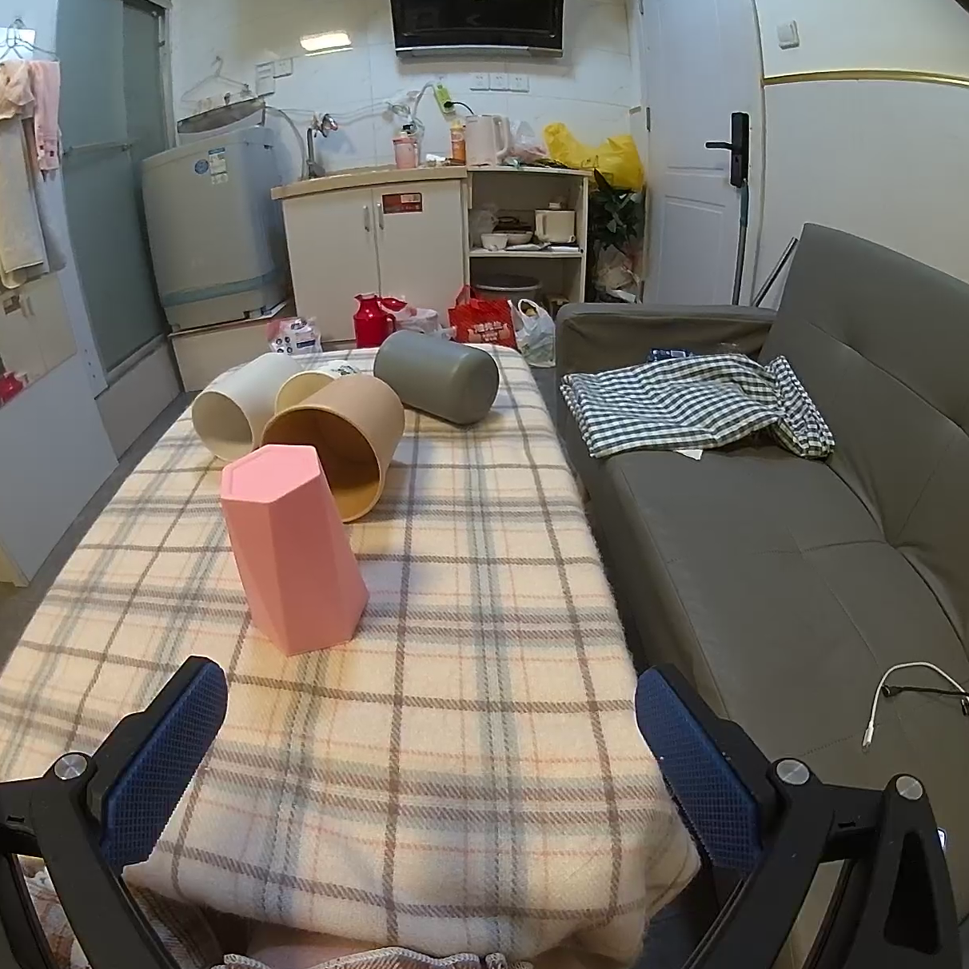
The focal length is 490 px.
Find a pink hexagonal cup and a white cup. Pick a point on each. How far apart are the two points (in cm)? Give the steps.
Pink hexagonal cup: pixel (297, 566), depth ~ 22.1 cm
White cup: pixel (235, 400), depth ~ 36.9 cm
Difference in the image plane ~ 15.4 cm
Depth difference = 36.9 - 22.1 = 14.8 cm
Straight-line distance = sqrt(difference in the image plane**2 + depth difference**2) = sqrt(15.4**2 + 14.8**2) = 21.4 cm
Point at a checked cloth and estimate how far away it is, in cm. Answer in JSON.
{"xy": [444, 783], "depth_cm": 19.1}
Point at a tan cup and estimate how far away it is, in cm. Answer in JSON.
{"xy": [355, 418], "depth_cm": 29.5}
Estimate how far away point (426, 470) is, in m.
0.382
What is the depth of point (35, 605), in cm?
95.4
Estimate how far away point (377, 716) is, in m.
0.219
